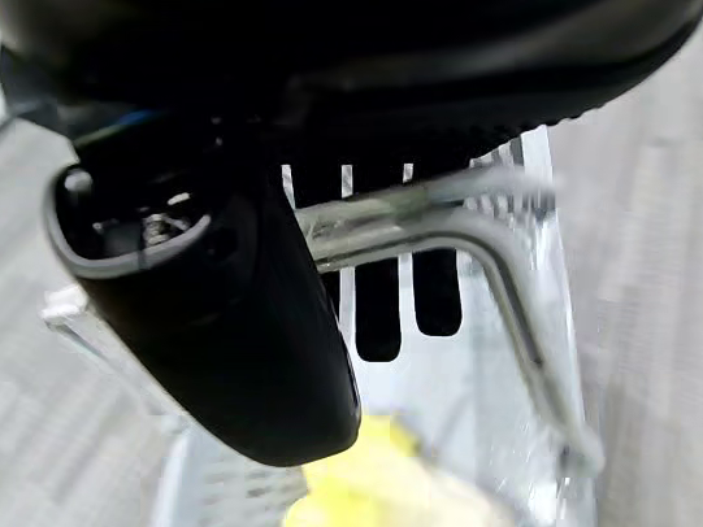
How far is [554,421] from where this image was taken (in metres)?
0.170

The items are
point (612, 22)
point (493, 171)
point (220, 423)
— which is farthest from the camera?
point (493, 171)

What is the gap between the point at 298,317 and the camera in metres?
0.064

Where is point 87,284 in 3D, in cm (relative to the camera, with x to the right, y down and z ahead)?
(-3.7, 0.3, 5.5)

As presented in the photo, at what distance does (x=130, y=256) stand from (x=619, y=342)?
66.0cm

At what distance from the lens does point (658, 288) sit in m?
0.597

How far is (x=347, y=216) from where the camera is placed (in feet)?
0.314

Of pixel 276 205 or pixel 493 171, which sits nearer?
pixel 276 205

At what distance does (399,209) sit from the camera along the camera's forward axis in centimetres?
9.5

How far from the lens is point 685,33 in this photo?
53mm

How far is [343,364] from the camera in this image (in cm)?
7.8

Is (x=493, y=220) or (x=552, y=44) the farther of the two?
(x=493, y=220)

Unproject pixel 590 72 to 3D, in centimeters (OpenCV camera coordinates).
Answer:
(3.1, -2.5, 5.2)

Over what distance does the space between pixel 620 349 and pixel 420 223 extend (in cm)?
59.5

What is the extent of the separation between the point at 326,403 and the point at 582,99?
6.5cm

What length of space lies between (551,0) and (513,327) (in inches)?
3.89

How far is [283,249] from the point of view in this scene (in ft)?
0.199

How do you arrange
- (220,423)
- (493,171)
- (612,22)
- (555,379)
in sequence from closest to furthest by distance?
(612,22) < (220,423) < (493,171) < (555,379)

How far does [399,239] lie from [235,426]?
56 millimetres

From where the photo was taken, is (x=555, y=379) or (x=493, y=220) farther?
(x=555, y=379)

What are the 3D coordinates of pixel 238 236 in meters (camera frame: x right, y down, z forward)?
(-0.016, -0.004, 0.054)

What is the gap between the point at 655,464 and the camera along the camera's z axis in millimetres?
463
